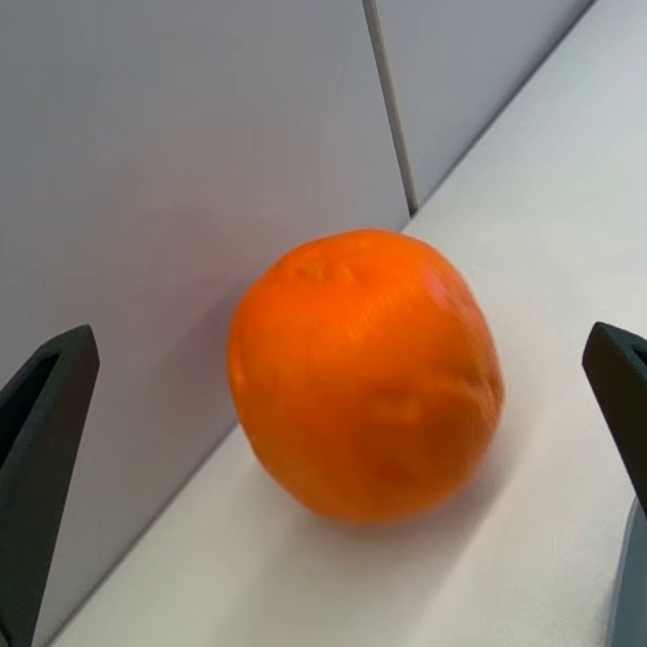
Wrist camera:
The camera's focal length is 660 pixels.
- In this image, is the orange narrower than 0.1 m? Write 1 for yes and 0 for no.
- 1
